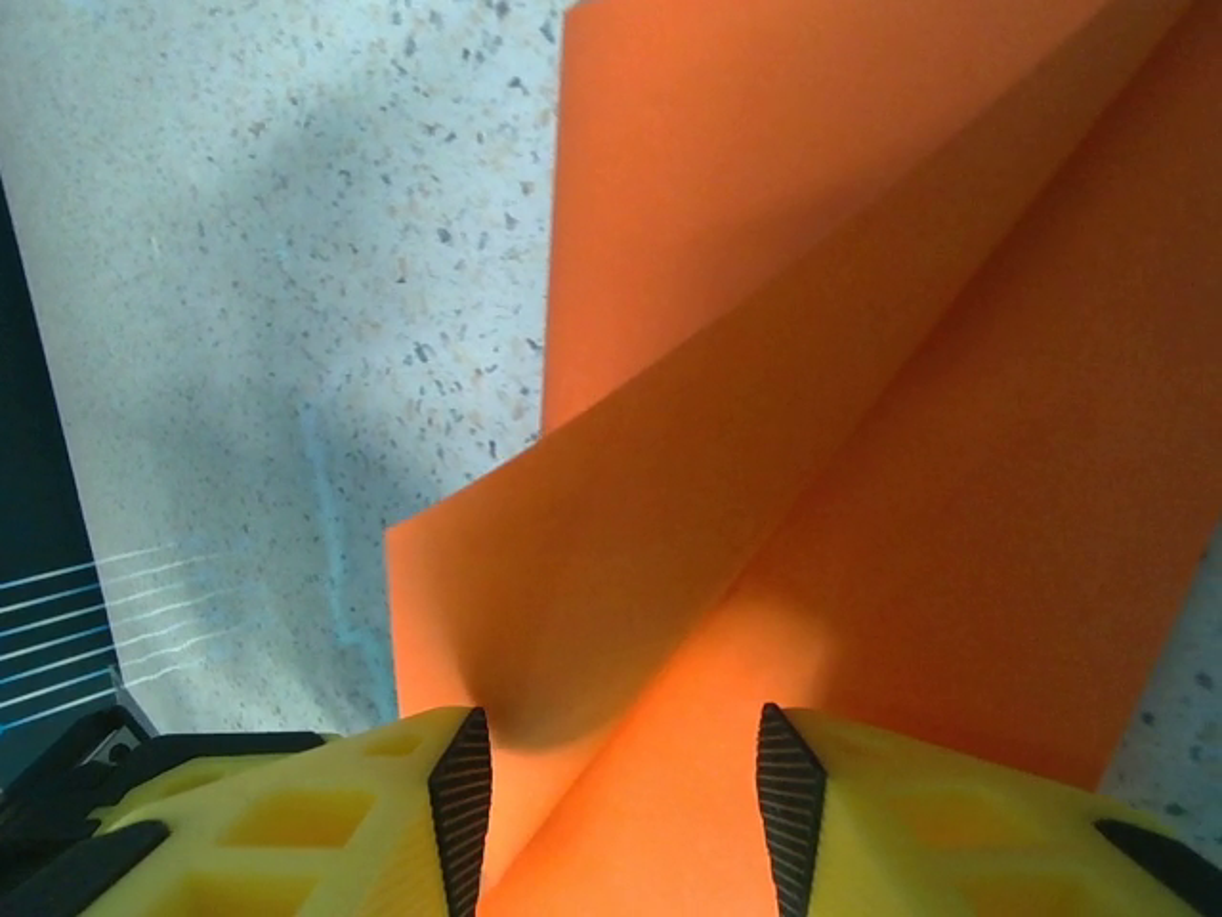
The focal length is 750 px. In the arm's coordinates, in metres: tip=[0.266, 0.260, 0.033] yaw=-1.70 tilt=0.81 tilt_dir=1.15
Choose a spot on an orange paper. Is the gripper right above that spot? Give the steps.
Orange paper: at (957, 533)
Going straight down, the gripper lands at: (727, 681)
Offset right in the image ≈ 0.028 m
Offset up in the image ≈ 0.029 m
Image right, in the arm's axes = (cos(yaw), sin(yaw)) = (cos(-1.70), sin(-1.70)) = (-0.129, -0.992)
Image up, in the arm's axes = (-sin(yaw), cos(yaw)) = (0.992, -0.129)
Move = offset right × image right + offset up × image up = 0.028 × (-0.129, -0.992) + 0.029 × (0.992, -0.129) = (0.025, -0.032) m
New position = tip + move = (0.266, 0.260) + (0.025, -0.032) = (0.291, 0.228) m
Length of the move = √(0.025² + (-0.032)²) = 0.041 m
Lined up (within 0.02 m)? 0.041 ≥ 0.02, so no
